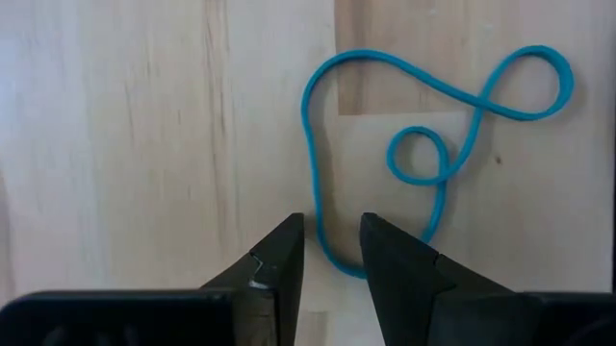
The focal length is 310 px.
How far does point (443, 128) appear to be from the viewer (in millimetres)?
102

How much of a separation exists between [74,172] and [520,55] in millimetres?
154

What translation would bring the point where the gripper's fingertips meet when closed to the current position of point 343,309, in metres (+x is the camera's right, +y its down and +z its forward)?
(0.002, 0.028, 0.000)

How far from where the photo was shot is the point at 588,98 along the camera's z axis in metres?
0.099

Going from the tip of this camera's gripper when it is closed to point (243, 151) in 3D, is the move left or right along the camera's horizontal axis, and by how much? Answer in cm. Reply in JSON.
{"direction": "left", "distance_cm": 3.3}

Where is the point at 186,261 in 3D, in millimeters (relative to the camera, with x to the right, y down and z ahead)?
(-44, 31, 110)

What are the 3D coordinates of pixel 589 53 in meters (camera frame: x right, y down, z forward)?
(0.089, -0.039, 0.098)

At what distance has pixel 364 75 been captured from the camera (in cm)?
10.1

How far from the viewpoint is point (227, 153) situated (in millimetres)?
106

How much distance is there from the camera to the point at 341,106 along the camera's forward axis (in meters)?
0.103

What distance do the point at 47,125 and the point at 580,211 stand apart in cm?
18.4

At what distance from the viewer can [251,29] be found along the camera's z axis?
0.332 feet

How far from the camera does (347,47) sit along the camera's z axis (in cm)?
10.1

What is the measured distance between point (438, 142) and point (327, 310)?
69mm

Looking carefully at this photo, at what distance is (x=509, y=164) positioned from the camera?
0.336 feet

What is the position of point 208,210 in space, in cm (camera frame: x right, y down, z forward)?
(-3.5, 1.2, 10.8)

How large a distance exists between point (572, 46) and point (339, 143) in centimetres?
8.0

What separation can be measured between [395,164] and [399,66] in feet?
0.104

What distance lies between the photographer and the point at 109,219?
110 mm

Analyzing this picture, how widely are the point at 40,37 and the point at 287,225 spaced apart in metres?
0.105

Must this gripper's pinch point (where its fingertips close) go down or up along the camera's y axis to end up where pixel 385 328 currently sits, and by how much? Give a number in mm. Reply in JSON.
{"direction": "down", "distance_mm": 22}

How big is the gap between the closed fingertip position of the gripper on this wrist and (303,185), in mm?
20
